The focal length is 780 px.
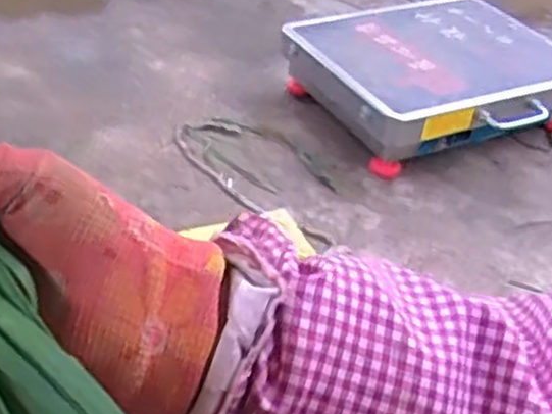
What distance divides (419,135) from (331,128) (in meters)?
0.158

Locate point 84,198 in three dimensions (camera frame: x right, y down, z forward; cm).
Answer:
(-6.3, -0.3, 25.5)

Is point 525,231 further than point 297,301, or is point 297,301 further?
point 525,231

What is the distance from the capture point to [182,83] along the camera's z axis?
1.303 m

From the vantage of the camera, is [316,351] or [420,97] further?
[420,97]

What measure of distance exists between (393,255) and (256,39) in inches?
23.01

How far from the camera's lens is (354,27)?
49.33 inches

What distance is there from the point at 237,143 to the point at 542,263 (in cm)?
44.2

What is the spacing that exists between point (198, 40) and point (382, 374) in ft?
3.859

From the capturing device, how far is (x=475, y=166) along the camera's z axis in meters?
1.186

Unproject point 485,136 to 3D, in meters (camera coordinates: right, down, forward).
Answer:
(0.306, -0.106, 1.187)

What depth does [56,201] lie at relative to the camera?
0.250 m

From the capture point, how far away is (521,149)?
122.3cm

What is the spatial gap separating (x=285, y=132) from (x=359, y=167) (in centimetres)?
12.6

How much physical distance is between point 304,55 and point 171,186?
30.0 cm

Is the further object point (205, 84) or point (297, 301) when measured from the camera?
point (205, 84)

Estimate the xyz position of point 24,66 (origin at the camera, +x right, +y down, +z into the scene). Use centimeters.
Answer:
(-42.1, -23.5, 126.9)

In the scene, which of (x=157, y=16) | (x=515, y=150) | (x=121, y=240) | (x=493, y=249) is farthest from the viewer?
(x=157, y=16)

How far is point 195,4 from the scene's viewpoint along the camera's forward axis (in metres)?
1.521

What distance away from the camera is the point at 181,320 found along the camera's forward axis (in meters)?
0.257

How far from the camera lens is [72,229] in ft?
0.816

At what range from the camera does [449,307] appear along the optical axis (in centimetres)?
31.4

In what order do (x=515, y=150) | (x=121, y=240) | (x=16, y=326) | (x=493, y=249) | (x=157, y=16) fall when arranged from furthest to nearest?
(x=157, y=16) > (x=515, y=150) > (x=493, y=249) > (x=121, y=240) > (x=16, y=326)
